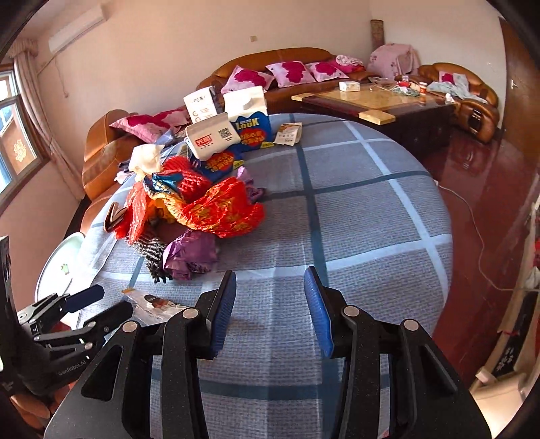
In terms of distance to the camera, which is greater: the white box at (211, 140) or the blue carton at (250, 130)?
The blue carton, by depth.
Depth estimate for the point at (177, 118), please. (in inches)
Depth: 63.7in.
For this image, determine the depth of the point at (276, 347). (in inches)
That's 5.0in.
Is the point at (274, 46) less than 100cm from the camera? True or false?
False.
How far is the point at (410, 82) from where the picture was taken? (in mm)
1158mm from the camera.
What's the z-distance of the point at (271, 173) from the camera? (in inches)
About 11.4in from the camera.
